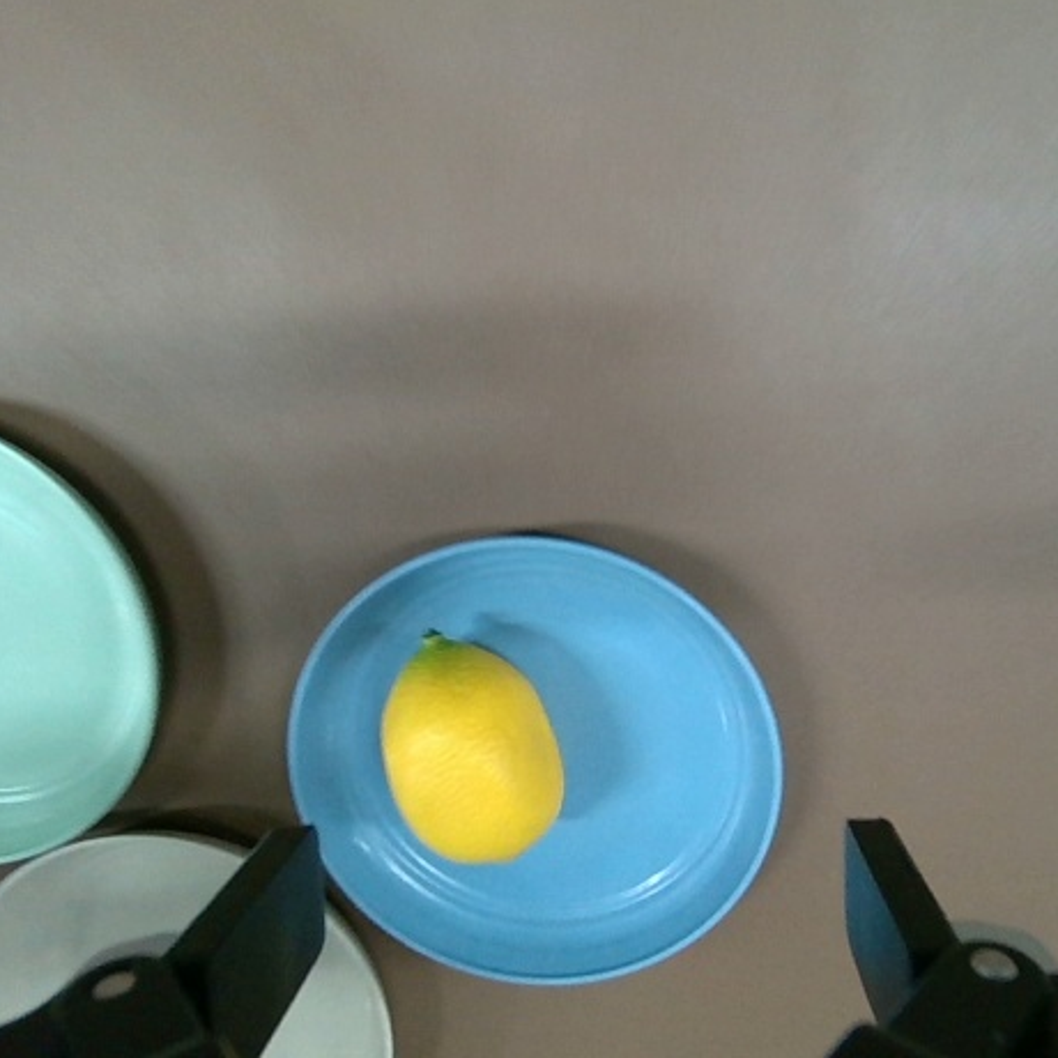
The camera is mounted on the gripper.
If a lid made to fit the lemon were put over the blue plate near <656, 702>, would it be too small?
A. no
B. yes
B
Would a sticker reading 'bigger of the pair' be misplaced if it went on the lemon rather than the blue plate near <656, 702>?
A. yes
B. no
A
